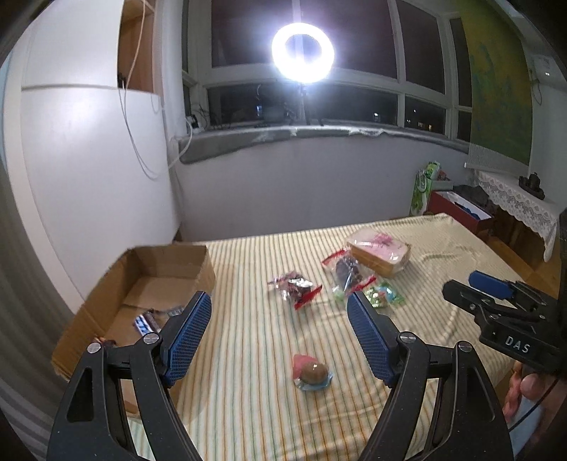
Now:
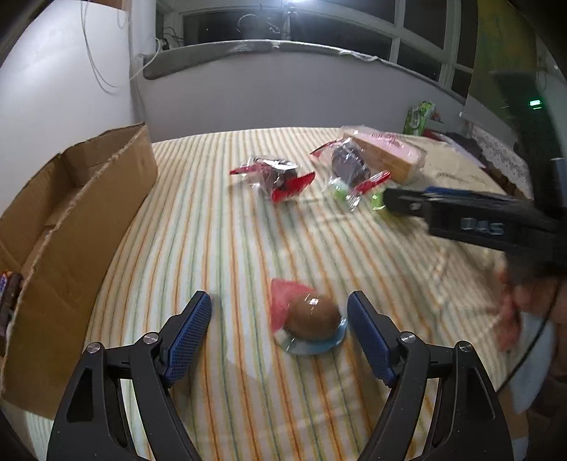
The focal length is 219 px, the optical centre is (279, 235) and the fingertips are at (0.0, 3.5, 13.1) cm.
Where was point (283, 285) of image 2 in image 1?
[300, 357]
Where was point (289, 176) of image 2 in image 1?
[305, 291]
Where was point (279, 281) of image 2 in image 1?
[298, 355]
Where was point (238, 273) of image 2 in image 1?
[275, 350]
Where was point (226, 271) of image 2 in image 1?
[269, 349]
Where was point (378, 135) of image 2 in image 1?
[373, 238]
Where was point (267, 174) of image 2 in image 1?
[291, 291]
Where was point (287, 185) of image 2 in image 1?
[304, 298]
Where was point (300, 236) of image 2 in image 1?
[311, 328]
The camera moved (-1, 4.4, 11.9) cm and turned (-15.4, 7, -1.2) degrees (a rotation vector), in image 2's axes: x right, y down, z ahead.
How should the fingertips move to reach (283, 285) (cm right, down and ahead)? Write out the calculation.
Match in image 1: (300, 357)
Lens distortion: too large to triangulate
Depth by eye ~ 11.8 cm
Right of the camera = (x - centre x) * depth / focal length = (283 - 279) * 11.8 / 219 = 0.2 cm
Down from the camera = (y - centre y) * depth / focal length = (285 - 235) * 11.8 / 219 = 2.7 cm
From the fingertips = (right, down, depth) - fingertips = (0.2, 2.7, 11.8) - (0.0, 3.5, 13.1) = (0.2, -0.8, -1.3) cm
Between the fingers? maybe
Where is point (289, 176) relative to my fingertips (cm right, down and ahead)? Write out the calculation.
Match in image 1: (305, 291)
Lens distortion: too large to triangulate
Depth by eye ~ 17.0 cm
Right of the camera ~ 0.8 cm
Down from the camera ~ -4.8 cm
From the fingertips = (right, down, depth) - fingertips = (0.8, -4.8, 17.0) - (0.0, 3.5, 13.1) = (0.8, -8.3, 3.9) cm
Between the fingers? no
